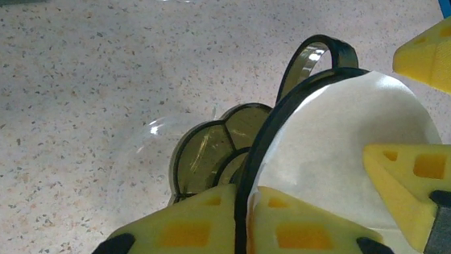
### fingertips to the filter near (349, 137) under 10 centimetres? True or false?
True

